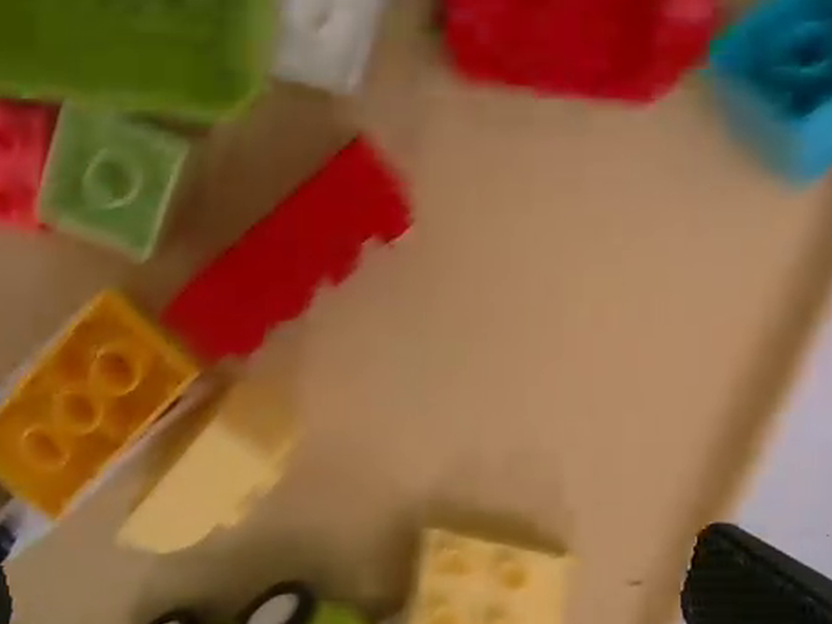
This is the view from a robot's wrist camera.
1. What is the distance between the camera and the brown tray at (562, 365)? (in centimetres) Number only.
20.7
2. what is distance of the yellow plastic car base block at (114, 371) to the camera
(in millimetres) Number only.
188
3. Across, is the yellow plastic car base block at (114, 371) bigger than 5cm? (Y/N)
N.
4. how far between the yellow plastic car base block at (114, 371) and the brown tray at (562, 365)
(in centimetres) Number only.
12.6
